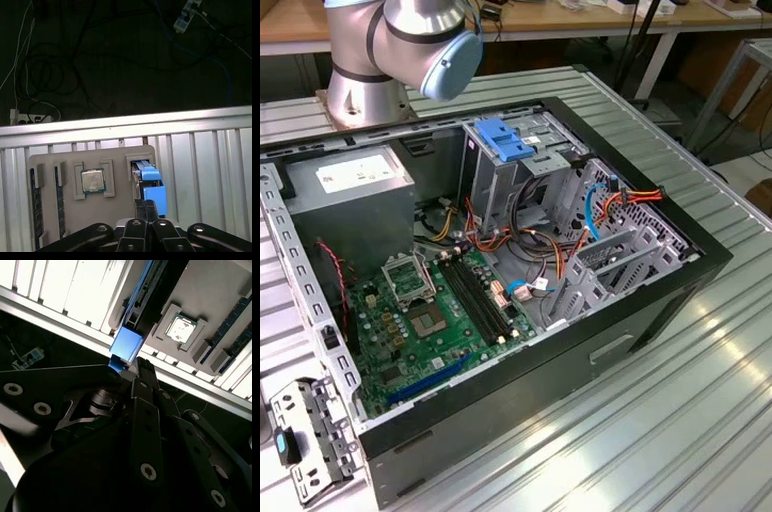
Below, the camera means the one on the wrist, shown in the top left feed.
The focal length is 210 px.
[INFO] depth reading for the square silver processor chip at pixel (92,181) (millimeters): 325
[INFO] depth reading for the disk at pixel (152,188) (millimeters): 190
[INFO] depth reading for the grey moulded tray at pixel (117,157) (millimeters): 340
